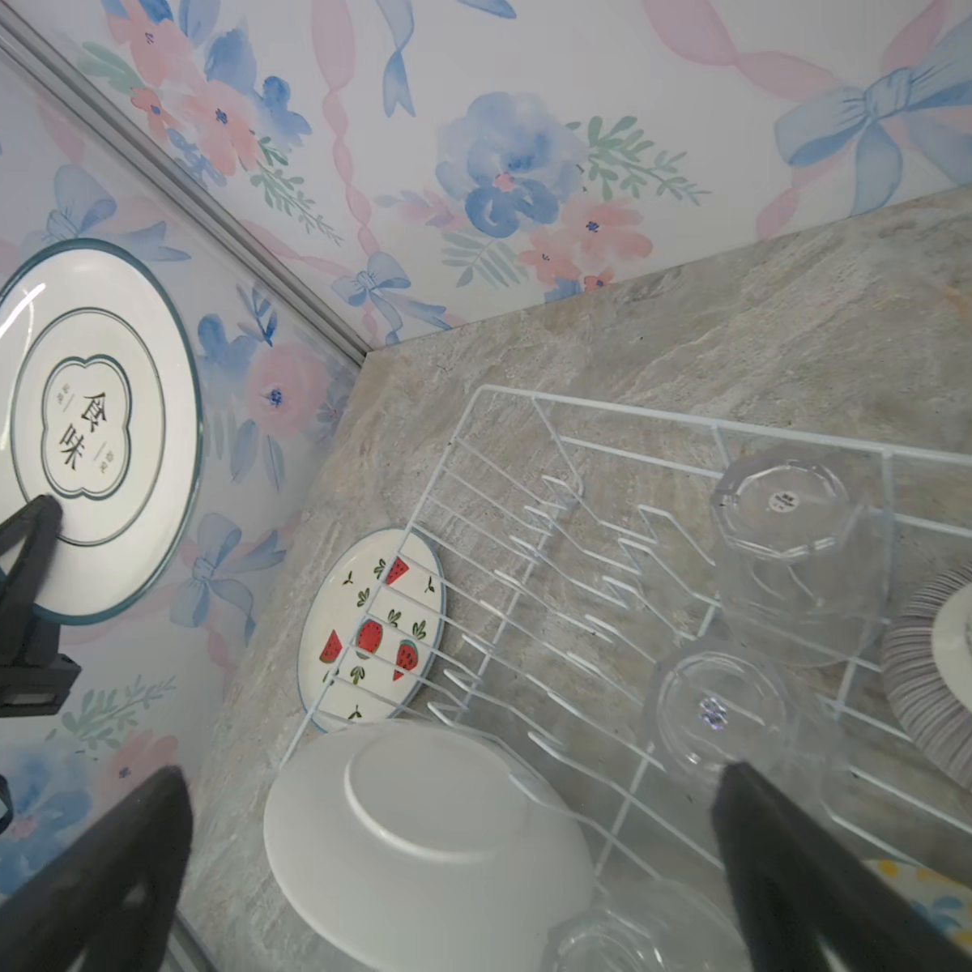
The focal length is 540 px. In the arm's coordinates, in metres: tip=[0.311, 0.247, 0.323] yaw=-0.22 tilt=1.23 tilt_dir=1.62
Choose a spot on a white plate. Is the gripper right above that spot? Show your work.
White plate: at (82, 416)
Going straight down, the gripper lands at: (794, 894)
Error right in the picture ≈ -0.210 m
Error up in the picture ≈ 0.188 m
Picture right, in the arm's axes = (cos(yaw), sin(yaw)) = (cos(-0.22), sin(-0.22)) = (0.976, -0.218)
Picture up, in the arm's axes = (-sin(yaw), cos(yaw)) = (0.218, 0.976)
Move = error right × picture right + error up × picture up = -0.210 × (0.976, -0.218) + 0.188 × (0.218, 0.976) = (-0.164, 0.229) m
Target = tip + move = (0.311, 0.247) + (-0.164, 0.229) = (0.147, 0.476) m
Distance to move = √((-0.164)² + 0.229²) = 0.282 m
Lined up (within 0.02 m)? 0.282 ≥ 0.02, so no
